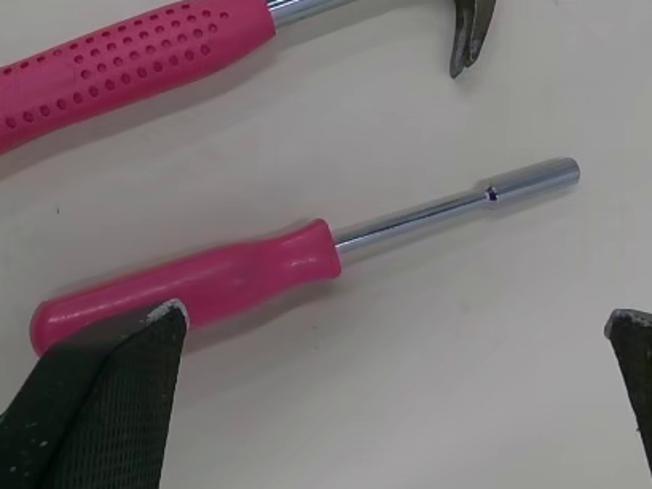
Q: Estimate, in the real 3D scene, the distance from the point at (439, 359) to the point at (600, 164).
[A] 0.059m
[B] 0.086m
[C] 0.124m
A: B
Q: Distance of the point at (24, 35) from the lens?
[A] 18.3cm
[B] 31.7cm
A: A
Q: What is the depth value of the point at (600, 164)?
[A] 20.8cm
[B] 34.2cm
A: A
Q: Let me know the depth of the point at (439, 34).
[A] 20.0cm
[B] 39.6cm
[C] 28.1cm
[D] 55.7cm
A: A
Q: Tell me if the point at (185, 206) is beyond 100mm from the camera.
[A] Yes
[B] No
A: A
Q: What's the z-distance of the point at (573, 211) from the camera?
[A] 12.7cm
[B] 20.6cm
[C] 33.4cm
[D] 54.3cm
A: B
